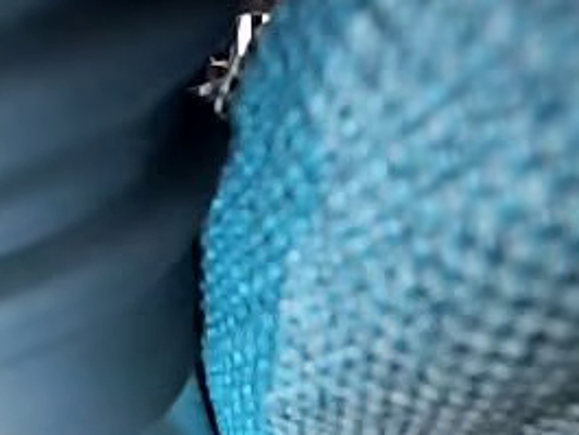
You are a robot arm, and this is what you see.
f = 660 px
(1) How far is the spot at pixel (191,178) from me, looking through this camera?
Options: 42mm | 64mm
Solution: 64mm
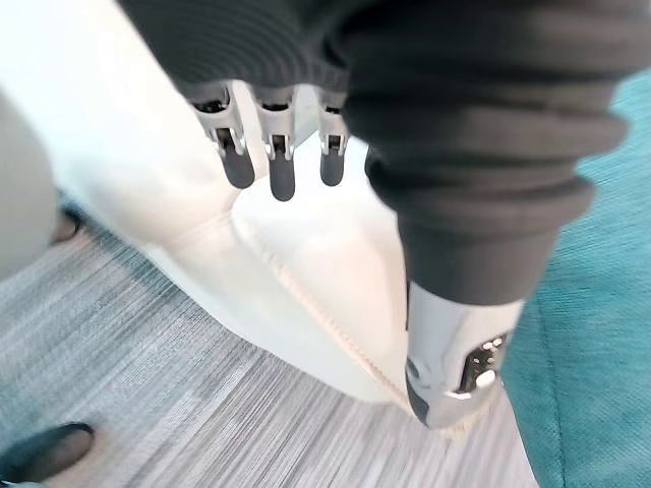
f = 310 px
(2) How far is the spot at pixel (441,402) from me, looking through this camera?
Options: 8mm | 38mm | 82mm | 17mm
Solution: 82mm
